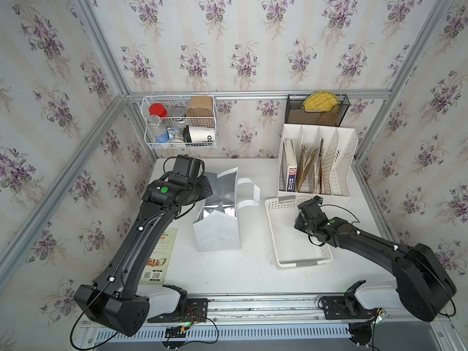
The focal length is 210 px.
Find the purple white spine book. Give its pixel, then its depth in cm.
(290, 151), 90.8 cm
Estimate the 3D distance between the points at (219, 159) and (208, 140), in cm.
29.2
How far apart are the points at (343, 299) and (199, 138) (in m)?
0.84
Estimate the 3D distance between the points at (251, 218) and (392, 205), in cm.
67.4
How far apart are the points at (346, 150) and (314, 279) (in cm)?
60.9
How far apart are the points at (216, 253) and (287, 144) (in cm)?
55.6
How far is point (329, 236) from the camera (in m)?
0.62
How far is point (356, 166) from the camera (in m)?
1.22
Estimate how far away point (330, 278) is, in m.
0.84
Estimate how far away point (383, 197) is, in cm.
107.6
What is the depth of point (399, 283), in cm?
44.6
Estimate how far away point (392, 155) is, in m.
1.02
